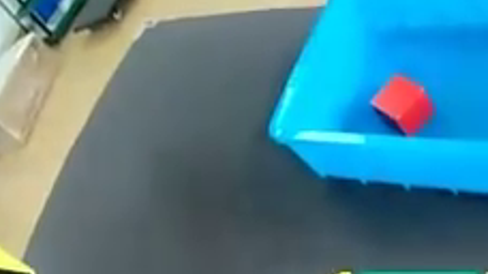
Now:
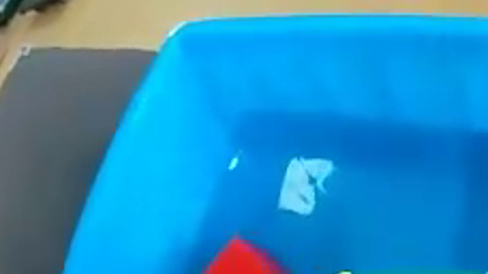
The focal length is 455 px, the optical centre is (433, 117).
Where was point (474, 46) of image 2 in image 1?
out of view
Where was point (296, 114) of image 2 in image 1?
[422, 26]
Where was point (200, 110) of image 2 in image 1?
[360, 23]
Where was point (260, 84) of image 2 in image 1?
[403, 5]
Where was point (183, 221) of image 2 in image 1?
[348, 90]
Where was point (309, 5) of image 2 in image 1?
hidden
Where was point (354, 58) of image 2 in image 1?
out of view
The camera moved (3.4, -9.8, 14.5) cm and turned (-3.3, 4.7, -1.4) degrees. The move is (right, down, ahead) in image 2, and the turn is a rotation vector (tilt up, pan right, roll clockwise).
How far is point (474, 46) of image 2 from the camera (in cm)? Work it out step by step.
In image 1: out of view, so can't triangulate
Depth ≈ 16.5 cm
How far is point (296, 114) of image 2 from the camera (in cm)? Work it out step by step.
In image 1: (422, 26)
Lens distortion: small
Without the rotation = (422, 26) rotated by (3.3, -4.7, 1.4) degrees = (387, -3)
Disparity in y = -3 - 114 = -117 px
Pixels from centre = -3 - 117 = -120 px
Depth = (focal length · move down - pixels from centre · move ahead) / disparity = (455 · (-9.8) - (-120) · 14.5) / (-117) = (-4459 - (-1740)) / (-117) = -2719 / (-117) = 23.2 cm
